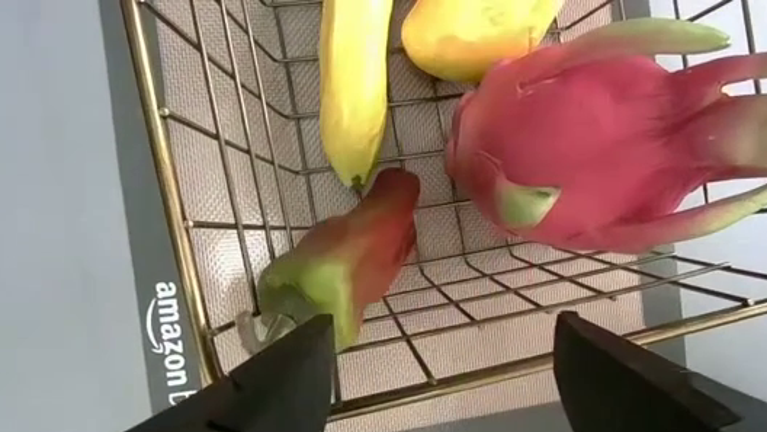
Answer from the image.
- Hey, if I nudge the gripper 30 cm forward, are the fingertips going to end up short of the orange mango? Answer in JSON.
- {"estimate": false}
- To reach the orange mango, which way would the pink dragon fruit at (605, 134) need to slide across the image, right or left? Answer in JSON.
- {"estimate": "left"}
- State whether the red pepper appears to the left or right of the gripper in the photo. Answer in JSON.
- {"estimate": "left"}
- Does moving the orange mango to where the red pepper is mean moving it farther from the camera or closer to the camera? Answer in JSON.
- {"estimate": "closer"}
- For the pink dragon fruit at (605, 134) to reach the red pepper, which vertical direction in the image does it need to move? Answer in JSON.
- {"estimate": "down"}
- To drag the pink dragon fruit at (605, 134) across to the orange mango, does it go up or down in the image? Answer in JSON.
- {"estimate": "up"}
